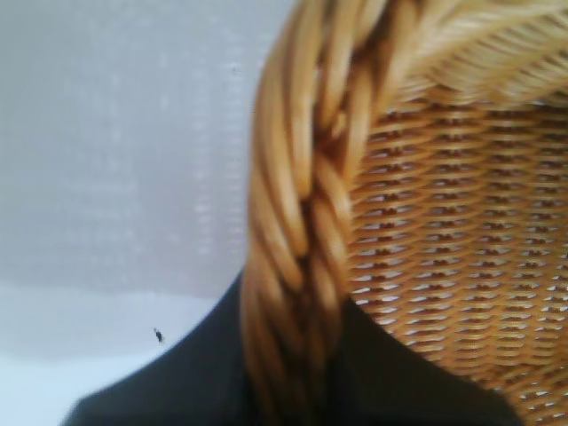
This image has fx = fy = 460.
Operator: how far away is the point at (55, 332) from the camera in this shot
Robot: 197 mm
Operator: Tell me the distance from the viewpoint to the point at (208, 252).
Robot: 206 mm
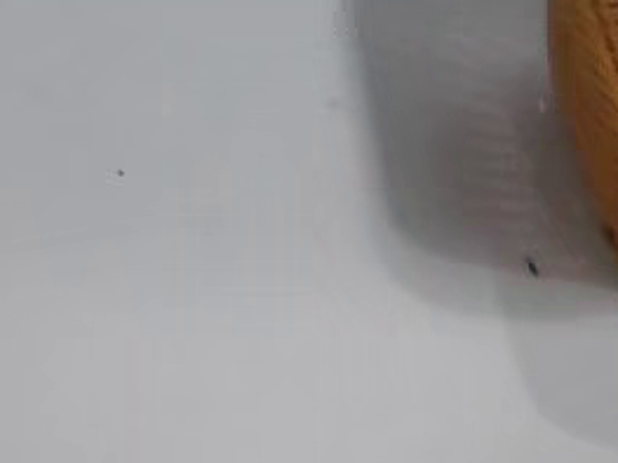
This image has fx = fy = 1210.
Operator: how far away is the point at (316, 454) from the camera in this shot
Robot: 408 mm
Operator: Tell me the distance from the viewpoint to the point at (210, 52).
Robot: 540 mm
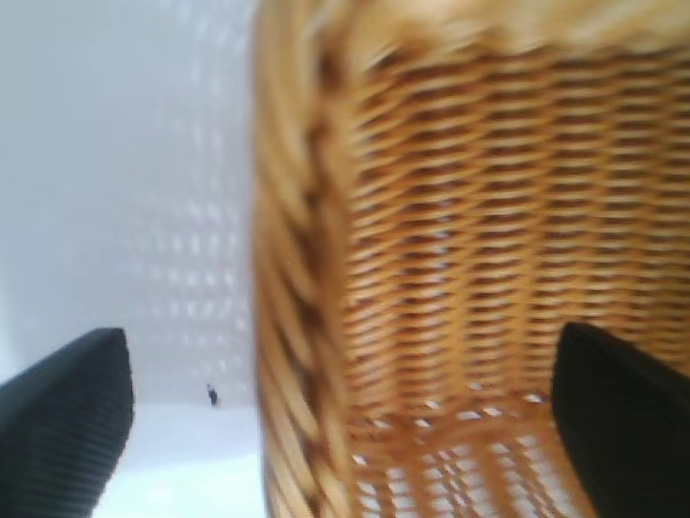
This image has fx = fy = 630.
Operator: how far away is the point at (686, 182) from the camera in this shot
Robot: 199 mm
Operator: Tell me the distance from the viewpoint to the point at (566, 343).
Robot: 121 mm
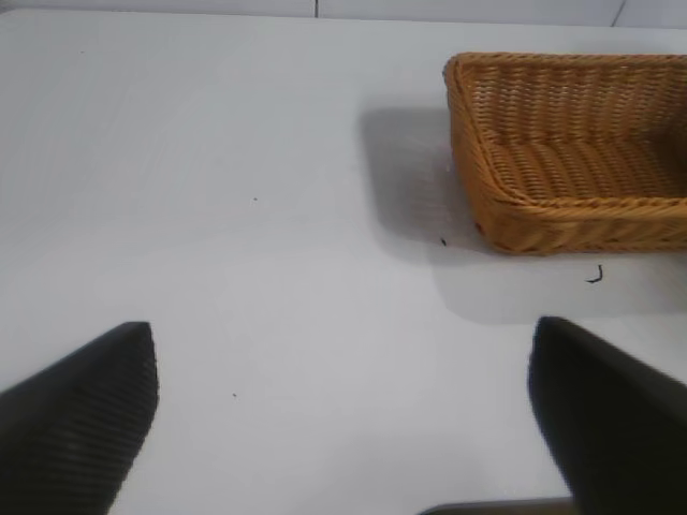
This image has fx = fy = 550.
Operator: how far away is the point at (268, 78) from the camera in this shot
Robot: 605 mm
Operator: Tell me the distance from the viewpoint to the point at (323, 323).
Robot: 411 mm
